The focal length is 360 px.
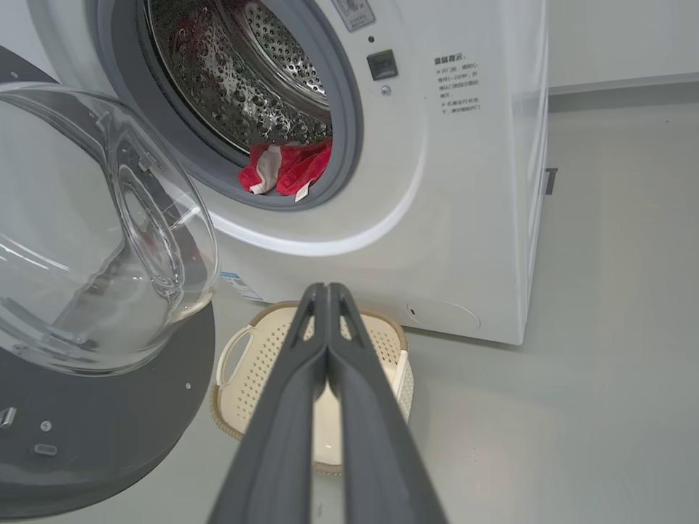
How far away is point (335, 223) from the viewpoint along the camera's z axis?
48.3 cm

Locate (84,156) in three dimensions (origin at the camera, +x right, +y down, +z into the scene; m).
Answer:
(-0.226, -0.091, 0.288)

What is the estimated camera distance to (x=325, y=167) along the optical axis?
1.525 ft

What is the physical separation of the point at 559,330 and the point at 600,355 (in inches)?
2.46

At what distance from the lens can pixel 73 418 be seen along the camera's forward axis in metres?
0.229

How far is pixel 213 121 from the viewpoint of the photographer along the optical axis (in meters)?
0.528

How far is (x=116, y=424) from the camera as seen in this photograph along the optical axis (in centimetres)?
26.2

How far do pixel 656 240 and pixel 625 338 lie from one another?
0.201 metres

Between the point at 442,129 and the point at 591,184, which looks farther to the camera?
the point at 591,184

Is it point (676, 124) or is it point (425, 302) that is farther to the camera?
point (676, 124)

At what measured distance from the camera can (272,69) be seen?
2.165 ft

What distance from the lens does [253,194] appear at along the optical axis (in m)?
0.503

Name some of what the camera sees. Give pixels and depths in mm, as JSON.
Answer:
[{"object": "clothes", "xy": [284, 167], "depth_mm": 517}]

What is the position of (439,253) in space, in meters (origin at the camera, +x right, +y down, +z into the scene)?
(0.105, -0.010, 0.440)

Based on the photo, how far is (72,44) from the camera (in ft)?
1.304

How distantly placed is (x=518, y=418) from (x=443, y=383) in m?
0.114

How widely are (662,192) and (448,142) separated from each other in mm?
598

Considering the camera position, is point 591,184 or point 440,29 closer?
point 440,29
